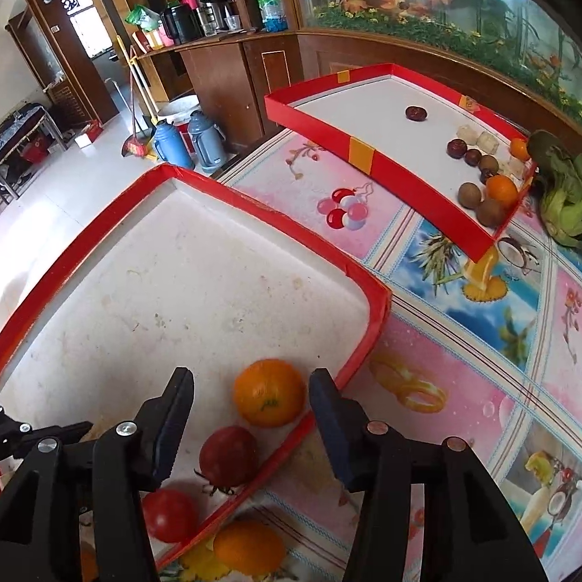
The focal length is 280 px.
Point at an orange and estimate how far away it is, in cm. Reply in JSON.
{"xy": [268, 394], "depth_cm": 12.5}
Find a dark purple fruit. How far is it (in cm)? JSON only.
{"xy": [457, 148], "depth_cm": 18.9}
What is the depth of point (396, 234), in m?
0.184
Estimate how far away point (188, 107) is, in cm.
135.6
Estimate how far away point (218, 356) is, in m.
0.162
